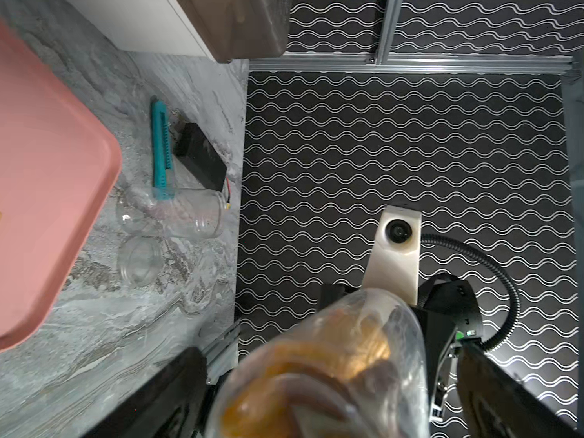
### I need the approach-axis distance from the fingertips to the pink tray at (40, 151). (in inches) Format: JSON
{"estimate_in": 7.2}

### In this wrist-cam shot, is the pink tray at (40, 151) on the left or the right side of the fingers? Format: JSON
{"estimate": "left"}

